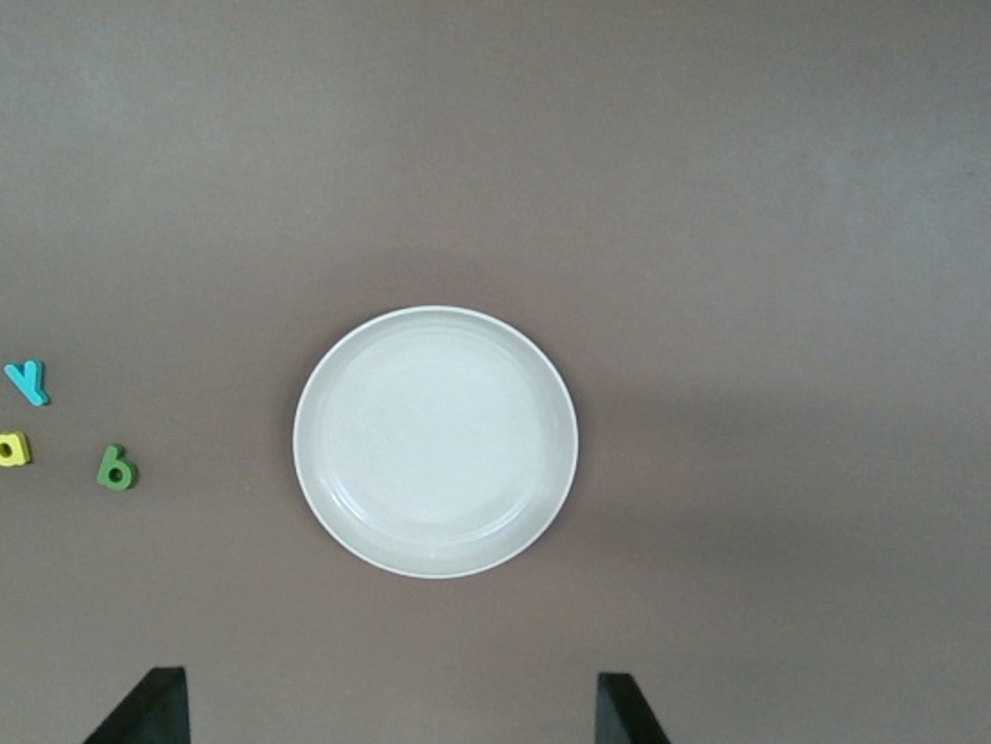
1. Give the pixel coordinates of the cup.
Not in the image.
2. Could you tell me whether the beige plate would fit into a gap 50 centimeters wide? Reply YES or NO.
YES.
